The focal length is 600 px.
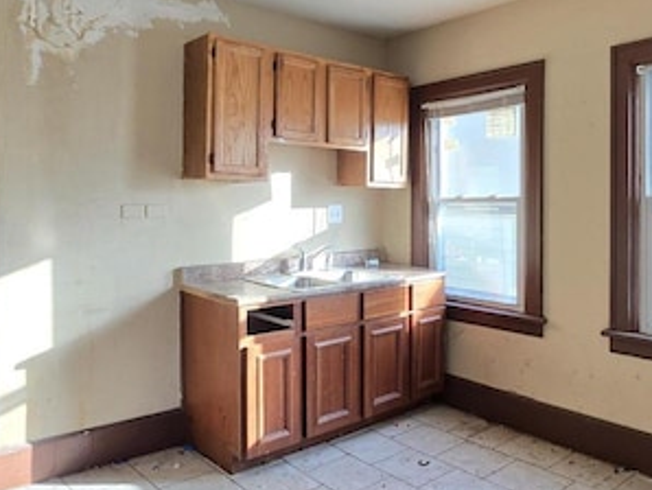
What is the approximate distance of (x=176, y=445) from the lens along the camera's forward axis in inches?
133

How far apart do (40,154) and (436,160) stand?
251cm

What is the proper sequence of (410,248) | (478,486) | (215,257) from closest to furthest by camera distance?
(478,486)
(215,257)
(410,248)

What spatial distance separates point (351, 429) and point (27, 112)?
2429mm

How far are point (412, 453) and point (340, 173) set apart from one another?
6.08 ft

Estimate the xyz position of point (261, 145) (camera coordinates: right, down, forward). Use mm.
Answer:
(-366, -573, 3334)

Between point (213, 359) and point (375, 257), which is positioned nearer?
point (213, 359)

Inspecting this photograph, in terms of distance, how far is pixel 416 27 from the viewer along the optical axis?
4070 millimetres

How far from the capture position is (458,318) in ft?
12.9

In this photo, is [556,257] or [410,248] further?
[410,248]

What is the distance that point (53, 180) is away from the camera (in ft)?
9.61

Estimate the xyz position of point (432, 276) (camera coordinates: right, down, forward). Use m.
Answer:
(0.68, 0.19, 3.86)

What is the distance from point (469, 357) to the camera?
3.89 metres

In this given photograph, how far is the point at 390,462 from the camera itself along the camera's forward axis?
3.18 m

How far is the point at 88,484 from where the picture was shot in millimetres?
2927

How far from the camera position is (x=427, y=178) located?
416cm

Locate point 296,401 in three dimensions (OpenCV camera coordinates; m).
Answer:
(-0.16, 0.80, 3.18)

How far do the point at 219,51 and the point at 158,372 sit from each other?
178cm

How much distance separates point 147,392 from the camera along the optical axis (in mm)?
3291

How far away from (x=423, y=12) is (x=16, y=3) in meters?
2.34

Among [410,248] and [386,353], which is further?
[410,248]

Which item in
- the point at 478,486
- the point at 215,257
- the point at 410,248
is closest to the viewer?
the point at 478,486

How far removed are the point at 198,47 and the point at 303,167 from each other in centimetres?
107
